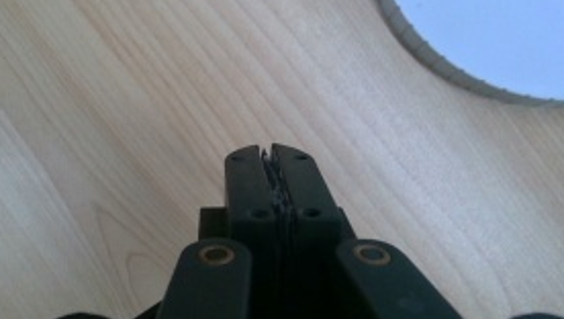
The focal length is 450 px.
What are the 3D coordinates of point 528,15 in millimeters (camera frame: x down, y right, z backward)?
(-65, 109, -212)

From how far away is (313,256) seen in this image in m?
0.082

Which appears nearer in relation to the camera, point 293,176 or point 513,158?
point 293,176

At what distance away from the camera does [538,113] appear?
0.223m

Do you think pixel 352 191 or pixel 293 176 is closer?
pixel 293 176

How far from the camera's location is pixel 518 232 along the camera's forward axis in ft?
0.729

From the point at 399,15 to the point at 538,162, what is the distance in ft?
0.311

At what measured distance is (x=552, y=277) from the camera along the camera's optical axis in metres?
0.222

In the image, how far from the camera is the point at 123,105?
22.0cm

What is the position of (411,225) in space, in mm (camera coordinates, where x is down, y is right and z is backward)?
(32, 61, -221)

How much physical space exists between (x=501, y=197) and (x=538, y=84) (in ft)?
0.174

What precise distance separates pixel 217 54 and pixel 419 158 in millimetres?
111

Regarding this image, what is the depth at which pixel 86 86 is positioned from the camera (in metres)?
0.220

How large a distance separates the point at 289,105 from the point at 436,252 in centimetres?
9.9

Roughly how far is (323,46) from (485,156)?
9.3 cm

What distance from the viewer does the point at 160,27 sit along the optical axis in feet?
0.725

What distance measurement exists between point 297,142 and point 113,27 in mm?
112

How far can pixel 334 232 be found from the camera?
0.270 feet

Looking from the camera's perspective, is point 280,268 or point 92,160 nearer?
point 280,268

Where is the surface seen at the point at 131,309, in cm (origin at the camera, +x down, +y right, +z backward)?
(7.7, -7.7, -21.9)

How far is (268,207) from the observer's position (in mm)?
86
